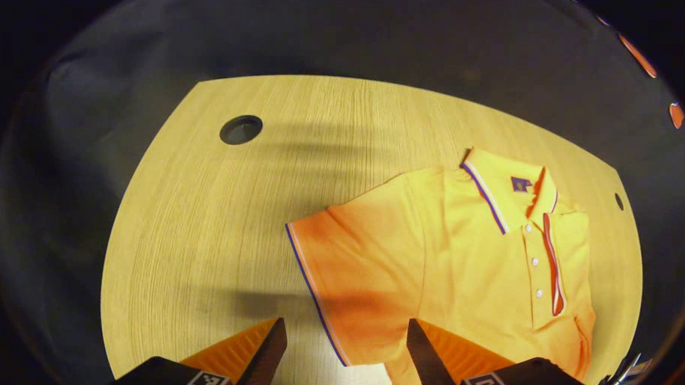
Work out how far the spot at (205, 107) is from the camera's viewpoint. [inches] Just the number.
12.5
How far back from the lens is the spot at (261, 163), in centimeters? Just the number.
26.3
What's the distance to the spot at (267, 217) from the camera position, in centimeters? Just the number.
22.9
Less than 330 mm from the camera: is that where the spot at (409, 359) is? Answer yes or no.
yes
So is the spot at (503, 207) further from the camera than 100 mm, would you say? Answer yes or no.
yes
